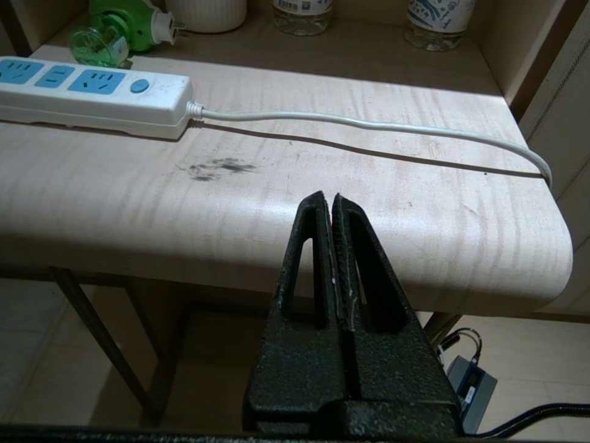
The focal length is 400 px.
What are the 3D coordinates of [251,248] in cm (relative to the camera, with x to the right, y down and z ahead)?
(-3.1, 1.8, 27.7)

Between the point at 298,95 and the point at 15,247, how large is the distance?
262mm

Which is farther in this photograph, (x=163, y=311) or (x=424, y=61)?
(x=163, y=311)

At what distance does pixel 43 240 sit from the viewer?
283 millimetres

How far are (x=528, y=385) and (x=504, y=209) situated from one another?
3.475ft

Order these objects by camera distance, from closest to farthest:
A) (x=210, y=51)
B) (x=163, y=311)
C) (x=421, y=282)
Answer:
(x=421, y=282) → (x=210, y=51) → (x=163, y=311)

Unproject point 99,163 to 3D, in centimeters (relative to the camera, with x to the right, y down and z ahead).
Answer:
(-14.5, -4.3, 29.1)

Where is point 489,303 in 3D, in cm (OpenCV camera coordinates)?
(14.4, 6.0, 29.2)

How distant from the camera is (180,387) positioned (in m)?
0.932

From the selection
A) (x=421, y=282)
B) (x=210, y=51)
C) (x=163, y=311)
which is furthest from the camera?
(x=163, y=311)

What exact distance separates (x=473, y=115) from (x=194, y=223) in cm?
26.8

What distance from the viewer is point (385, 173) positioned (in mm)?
301

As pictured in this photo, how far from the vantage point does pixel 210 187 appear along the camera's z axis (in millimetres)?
287

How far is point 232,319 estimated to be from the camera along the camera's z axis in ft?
3.420

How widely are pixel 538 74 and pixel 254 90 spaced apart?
27.5 centimetres

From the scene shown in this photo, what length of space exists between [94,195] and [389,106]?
258mm

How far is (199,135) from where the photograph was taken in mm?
317

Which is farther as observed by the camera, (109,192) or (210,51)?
(210,51)

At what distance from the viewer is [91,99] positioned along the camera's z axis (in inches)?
11.64

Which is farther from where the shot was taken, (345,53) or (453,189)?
(345,53)

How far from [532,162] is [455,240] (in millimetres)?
104

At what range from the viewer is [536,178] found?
307 mm

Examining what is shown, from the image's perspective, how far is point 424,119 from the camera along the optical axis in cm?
35.2
